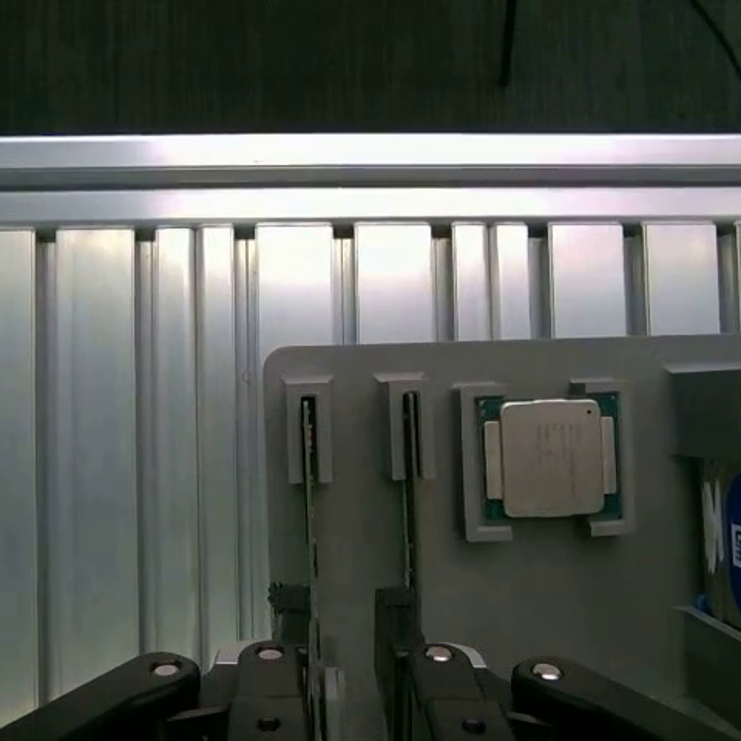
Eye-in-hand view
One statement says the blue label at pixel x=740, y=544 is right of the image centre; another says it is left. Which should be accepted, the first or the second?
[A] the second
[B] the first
[B]
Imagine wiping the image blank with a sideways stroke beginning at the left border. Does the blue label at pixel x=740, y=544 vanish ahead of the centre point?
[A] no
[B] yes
[A]
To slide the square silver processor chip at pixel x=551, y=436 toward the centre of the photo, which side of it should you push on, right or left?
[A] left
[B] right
[B]
